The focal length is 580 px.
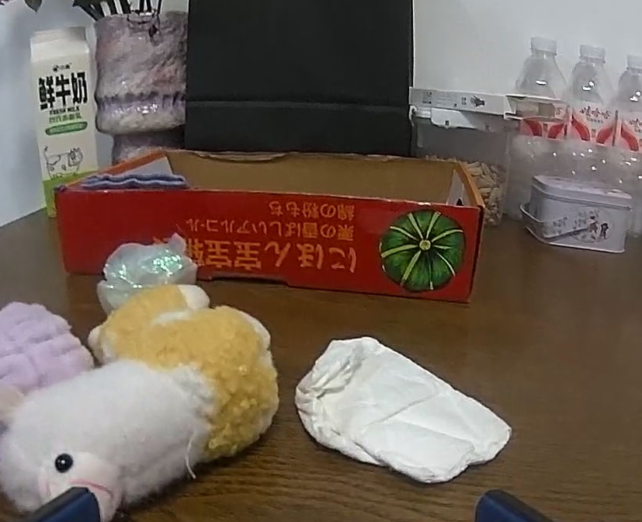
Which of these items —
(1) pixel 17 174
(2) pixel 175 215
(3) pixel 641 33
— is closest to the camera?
(2) pixel 175 215

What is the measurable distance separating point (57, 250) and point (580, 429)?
1.558 feet

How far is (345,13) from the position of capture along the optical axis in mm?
580

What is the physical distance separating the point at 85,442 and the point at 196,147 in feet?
1.726

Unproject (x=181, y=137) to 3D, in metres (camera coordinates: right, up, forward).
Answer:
(-0.169, 0.155, 0.688)

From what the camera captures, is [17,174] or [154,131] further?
[17,174]

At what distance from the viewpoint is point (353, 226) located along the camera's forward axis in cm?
40.1

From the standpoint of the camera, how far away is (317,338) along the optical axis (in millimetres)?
347

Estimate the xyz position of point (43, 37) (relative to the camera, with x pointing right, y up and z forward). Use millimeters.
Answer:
(-333, 289, 617)

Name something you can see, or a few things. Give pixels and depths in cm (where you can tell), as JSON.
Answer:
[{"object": "purple fuzzy band", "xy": [9, 353]}, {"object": "red box", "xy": [273, 248], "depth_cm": 41.6}, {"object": "white pouch", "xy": [397, 411], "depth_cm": 25.1}, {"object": "desk", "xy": [638, 403], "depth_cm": 28.4}, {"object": "plush toy", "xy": [141, 411], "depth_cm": 18.8}]

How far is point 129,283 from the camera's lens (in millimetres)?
307

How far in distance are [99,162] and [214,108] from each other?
0.601ft

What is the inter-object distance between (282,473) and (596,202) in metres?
0.483

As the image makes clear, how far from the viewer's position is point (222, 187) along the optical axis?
64.6 centimetres

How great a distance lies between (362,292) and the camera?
0.418m

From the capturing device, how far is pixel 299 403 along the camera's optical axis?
26.5cm

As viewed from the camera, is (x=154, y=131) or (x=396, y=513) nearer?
(x=396, y=513)

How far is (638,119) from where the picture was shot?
0.608 m
